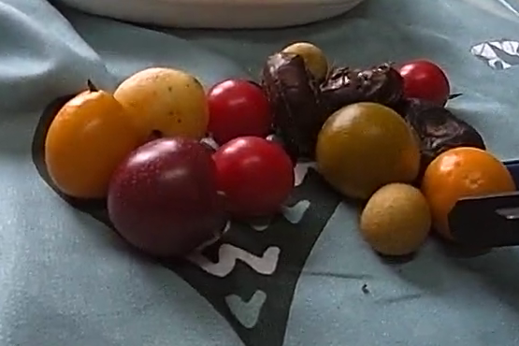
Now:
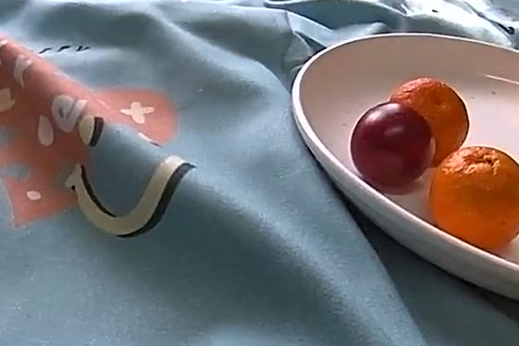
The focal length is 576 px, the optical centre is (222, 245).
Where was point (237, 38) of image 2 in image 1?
out of view
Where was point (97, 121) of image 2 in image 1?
out of view
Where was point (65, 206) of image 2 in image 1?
out of view
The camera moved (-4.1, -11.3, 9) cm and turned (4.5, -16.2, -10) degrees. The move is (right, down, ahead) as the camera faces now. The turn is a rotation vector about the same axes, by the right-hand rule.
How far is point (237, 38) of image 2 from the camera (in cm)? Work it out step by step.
Match in image 1: out of view, so can't triangulate
Depth ≈ 34.3 cm
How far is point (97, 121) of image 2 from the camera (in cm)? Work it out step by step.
Match in image 1: out of view, so can't triangulate
Depth ≈ 24.1 cm
